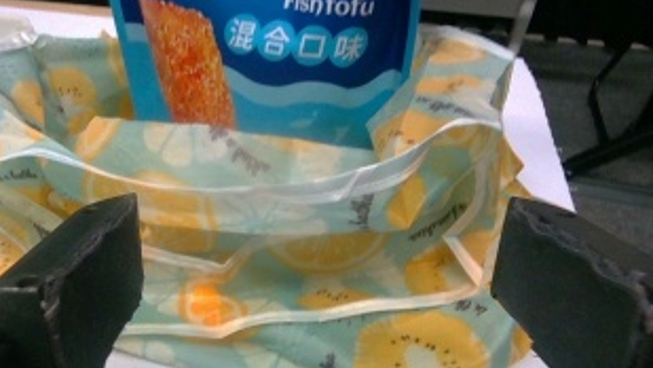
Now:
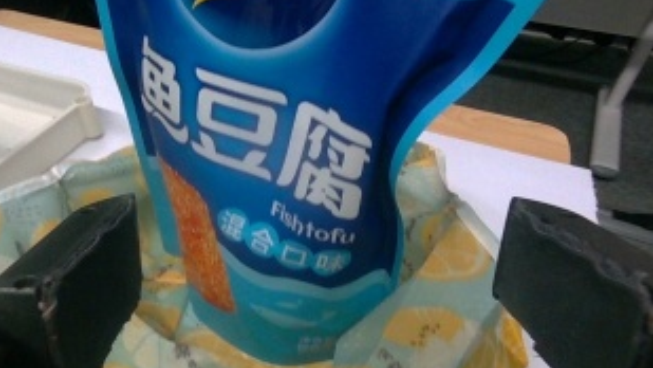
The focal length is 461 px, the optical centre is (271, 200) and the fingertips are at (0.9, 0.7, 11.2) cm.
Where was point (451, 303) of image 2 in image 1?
[465, 72]
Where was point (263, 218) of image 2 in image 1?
[275, 16]
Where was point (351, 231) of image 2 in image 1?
out of view
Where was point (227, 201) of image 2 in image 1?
[235, 7]
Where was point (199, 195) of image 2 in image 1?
[201, 15]
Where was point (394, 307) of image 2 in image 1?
[414, 81]
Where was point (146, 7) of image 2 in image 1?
out of view
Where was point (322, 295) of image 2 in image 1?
[337, 100]
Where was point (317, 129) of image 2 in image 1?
out of view
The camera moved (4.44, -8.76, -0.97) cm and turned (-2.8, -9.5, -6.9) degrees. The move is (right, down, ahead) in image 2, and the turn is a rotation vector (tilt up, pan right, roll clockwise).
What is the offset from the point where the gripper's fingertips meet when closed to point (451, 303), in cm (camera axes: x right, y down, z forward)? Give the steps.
Same point in image 1: (465, 72)
Lens distortion: small
Without the rotation = (465, 72) rotated by (2.8, 9.5, 6.9) degrees = (584, 66)
Disparity in y = 66 − 303 = -237 px
Pixels from centre = 66 − 200 = -134 px
Depth = (focal length × move down − pixels from centre × move ahead) / disparity = (461 × (-8.76) − (-134) × (-0.97)) / (-237) = (-4038.36 − 129.98) / (-237) = -4168.34 / (-237) = 17.6 cm
Right of the camera = (x − centre x) × depth / focal length = (451 − 271) × 17.6 / 461 = 6.9 cm
Down from the camera = (y − centre y) × depth / focal length = (303 − 200) × 17.6 / 461 = 3.9 cm
Offset = (right, down, depth) − fingertips = (6.9, 3.9, 17.6) − (0.9, 0.7, 11.2) = (6.0, 3.2, 6.4) cm
If I closed now, would that point be between the fingertips? no
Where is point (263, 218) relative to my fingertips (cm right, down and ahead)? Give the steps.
Same point in image 1: (275, 16)
Lens distortion: small
Without the rotation = (275, 16) rotated by (2.8, 9.5, 6.9) degrees = (378, -8)
Disparity in y = -8 − 218 = -226 px
Pixels from centre = -8 − 200 = -208 px
Depth = (focal length × move down − pixels from centre × move ahead) / disparity = (461 × (-8.76) − (-208) × (-0.97)) / (-226) = (-4038.36 − 201.76) / (-226) = -4240.12 / (-226) = 18.8 cm
Right of the camera = (x − centre x) × depth / focal length = (263 − 271) × 18.8 / 461 = -0.3 cm
Down from the camera = (y − centre y) × depth / focal length = (218 − 200) × 18.8 / 461 = 0.7 cm
Offset = (right, down, depth) − fingertips = (-0.3, 0.7, 18.8) − (0.9, 0.7, 11.2) = (-1.2, 0.0, 7.6) cm
If I closed now, would that point be between the fingertips? no
